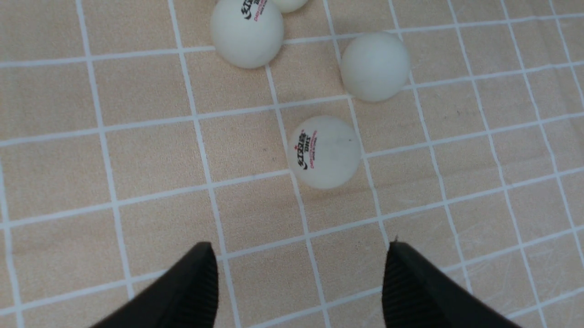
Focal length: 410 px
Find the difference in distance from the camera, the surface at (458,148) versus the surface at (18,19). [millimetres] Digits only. 61
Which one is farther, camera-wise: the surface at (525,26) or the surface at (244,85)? surface at (525,26)
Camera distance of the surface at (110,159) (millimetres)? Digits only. 208
